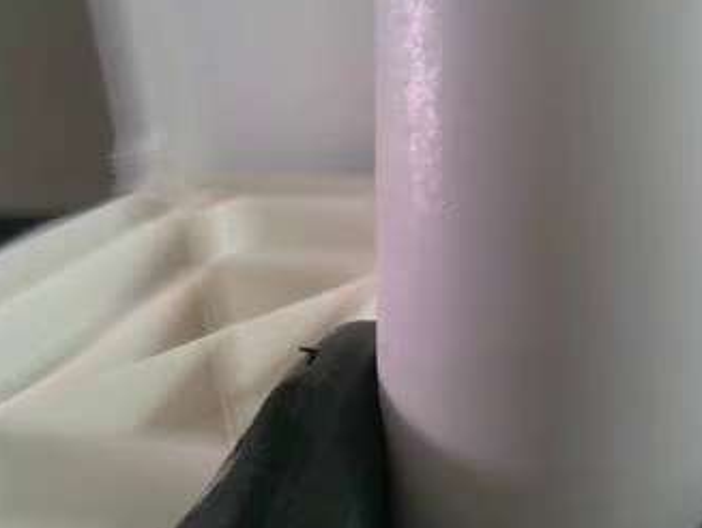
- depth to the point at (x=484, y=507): 66 mm
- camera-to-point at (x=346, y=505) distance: 66 mm
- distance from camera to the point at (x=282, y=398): 75 mm
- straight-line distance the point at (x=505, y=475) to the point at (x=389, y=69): 33 mm
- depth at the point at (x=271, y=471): 67 mm
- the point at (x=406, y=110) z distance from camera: 69 mm
